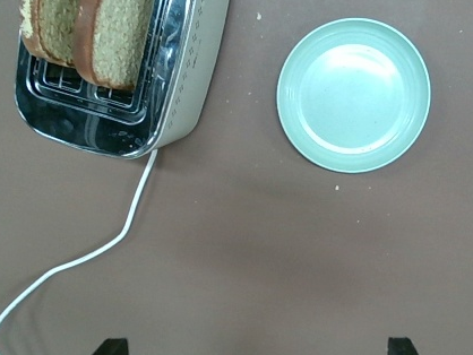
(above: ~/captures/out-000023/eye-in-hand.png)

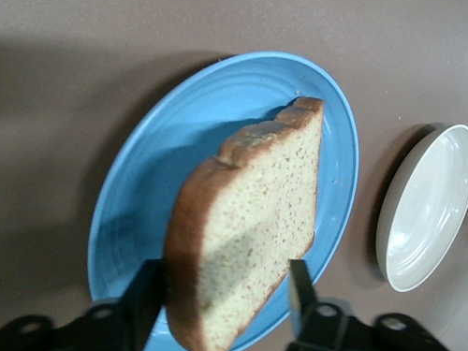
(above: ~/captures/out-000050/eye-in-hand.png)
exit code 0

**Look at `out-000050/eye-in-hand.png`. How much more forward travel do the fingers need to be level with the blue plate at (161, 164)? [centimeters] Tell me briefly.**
About 2.8 cm along the axis.

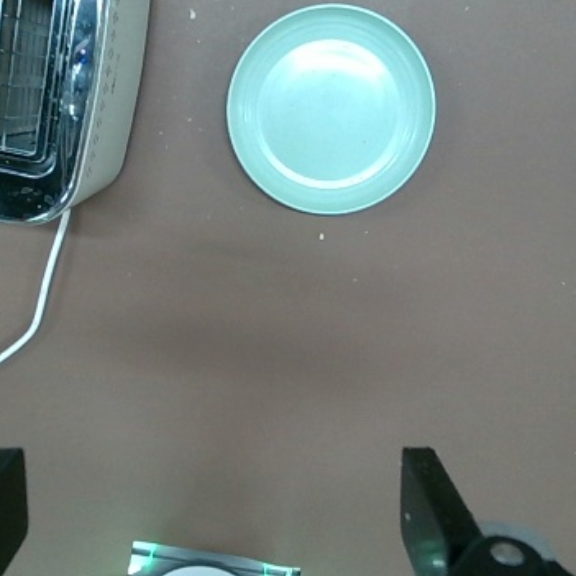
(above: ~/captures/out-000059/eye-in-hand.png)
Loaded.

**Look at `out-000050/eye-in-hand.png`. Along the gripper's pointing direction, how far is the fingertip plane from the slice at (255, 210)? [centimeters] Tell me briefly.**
That'd be 1.5 cm.

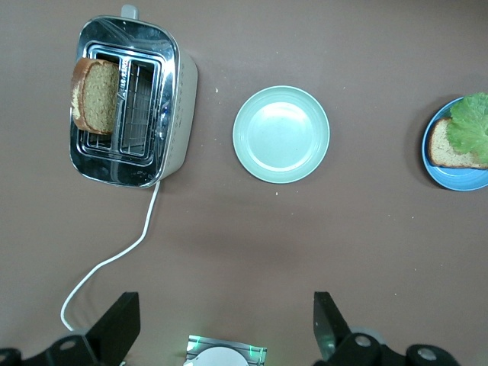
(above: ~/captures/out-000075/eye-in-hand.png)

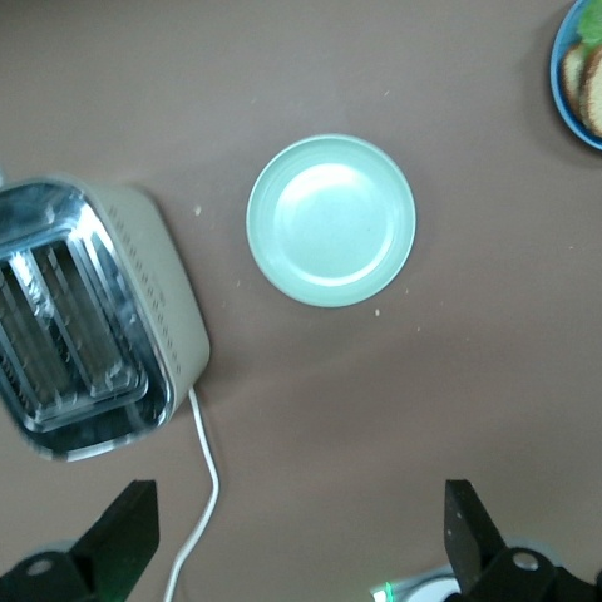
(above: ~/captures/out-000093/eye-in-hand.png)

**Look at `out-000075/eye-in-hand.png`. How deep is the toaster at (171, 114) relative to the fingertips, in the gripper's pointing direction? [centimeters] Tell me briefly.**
29.6 cm from the fingertips.

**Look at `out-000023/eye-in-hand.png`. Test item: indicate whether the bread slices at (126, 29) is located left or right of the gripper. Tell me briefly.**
Easy: left.

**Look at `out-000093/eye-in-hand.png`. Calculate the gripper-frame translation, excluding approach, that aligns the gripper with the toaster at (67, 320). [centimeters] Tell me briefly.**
It needs 22.7 cm left and 2.6 cm up.

